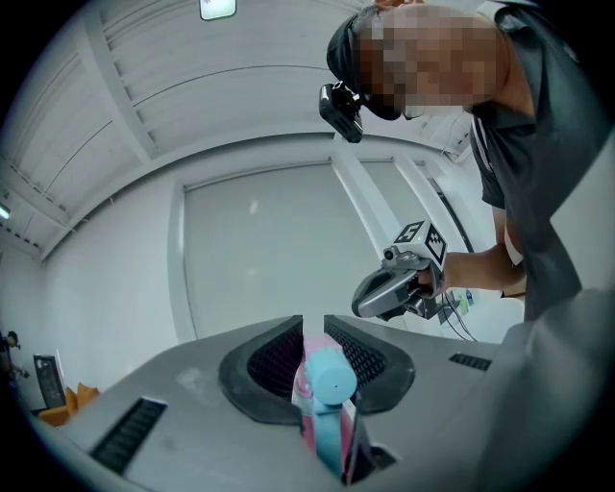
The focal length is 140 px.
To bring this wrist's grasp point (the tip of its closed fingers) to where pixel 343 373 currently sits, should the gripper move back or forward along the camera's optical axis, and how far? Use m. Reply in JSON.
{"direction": "back", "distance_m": 0.045}

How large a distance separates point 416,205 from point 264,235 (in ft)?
5.64

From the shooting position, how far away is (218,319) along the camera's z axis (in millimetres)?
825

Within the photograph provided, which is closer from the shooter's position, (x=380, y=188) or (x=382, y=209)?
(x=382, y=209)

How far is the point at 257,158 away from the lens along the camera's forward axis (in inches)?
46.85

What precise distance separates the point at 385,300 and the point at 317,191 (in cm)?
124.1

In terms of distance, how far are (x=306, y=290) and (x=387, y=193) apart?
134.3 cm

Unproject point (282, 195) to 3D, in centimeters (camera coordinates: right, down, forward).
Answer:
(-23.2, -44.5, 121.4)

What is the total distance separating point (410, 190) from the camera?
1548 mm

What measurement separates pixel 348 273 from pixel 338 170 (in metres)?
1.03

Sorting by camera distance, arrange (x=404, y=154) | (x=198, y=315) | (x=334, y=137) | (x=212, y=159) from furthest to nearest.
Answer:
(x=404, y=154) > (x=334, y=137) > (x=212, y=159) > (x=198, y=315)

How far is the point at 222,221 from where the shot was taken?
1.06m

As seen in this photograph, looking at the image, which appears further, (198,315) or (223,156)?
(223,156)

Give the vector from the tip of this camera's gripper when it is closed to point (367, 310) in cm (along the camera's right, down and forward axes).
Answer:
(7.3, 3.7, 7.6)

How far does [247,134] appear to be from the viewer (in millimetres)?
1021

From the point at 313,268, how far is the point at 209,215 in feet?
3.16

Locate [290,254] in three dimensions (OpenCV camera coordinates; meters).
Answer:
(-0.139, 0.056, 1.051)

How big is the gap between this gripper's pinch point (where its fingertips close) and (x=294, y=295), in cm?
89.9

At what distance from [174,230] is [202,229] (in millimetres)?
221

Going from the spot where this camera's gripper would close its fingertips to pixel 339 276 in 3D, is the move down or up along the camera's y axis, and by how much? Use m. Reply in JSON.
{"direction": "down", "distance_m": 0.167}

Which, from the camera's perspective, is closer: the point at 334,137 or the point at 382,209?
the point at 382,209

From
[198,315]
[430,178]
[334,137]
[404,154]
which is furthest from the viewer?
[430,178]

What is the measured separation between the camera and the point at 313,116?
1.11 metres

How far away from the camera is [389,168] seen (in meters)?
1.62

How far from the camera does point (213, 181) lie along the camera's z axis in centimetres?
116.0

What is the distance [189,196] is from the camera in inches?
42.86

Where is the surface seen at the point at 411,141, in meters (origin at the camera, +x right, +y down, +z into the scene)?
(1.469, -1.512, 1.564)
